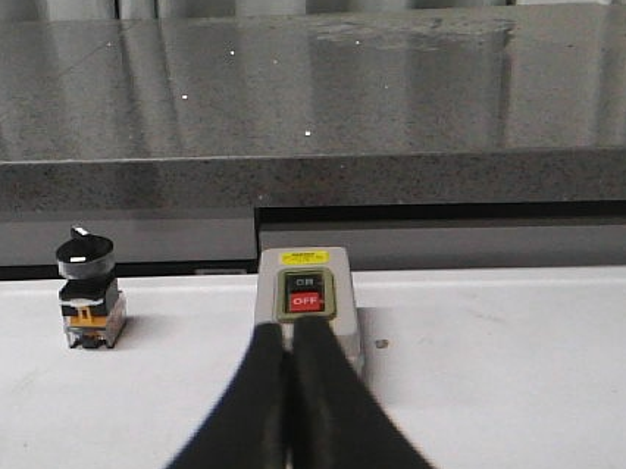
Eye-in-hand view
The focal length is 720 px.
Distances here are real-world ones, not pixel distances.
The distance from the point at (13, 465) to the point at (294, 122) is 32 centimeters.
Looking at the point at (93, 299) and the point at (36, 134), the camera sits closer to the point at (93, 299).
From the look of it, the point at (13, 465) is 38 centimeters from the camera.
